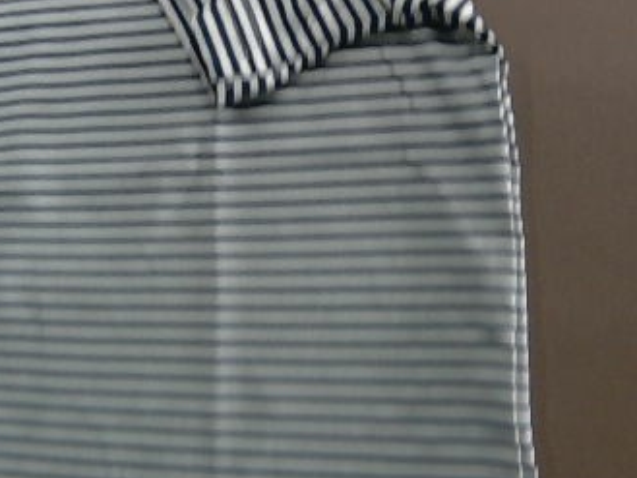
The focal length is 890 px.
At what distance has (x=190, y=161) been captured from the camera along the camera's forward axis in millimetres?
340

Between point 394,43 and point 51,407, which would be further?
point 51,407

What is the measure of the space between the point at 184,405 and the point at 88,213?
8.3cm

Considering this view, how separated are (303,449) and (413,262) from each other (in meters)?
0.08

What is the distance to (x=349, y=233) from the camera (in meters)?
0.33

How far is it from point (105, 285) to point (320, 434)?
0.325 feet

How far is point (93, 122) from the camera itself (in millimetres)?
350

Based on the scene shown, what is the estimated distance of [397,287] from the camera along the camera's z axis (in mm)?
325

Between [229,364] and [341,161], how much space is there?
3.38 inches

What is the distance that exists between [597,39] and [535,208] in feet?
0.21

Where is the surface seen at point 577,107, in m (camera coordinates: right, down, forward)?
(0.091, -0.046, 0.317)

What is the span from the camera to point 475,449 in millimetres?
319

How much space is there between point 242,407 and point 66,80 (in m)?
0.15

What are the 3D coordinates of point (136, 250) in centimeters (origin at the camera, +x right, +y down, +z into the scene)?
(-7.0, 0.4, 34.4)

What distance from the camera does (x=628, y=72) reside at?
314mm

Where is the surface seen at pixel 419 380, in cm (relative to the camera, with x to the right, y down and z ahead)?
(3.5, 4.9, 32.3)

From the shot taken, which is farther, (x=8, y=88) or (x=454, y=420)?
(x=8, y=88)

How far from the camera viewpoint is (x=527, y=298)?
31.8 cm

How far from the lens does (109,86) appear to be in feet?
1.15

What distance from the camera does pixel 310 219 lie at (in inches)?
13.01
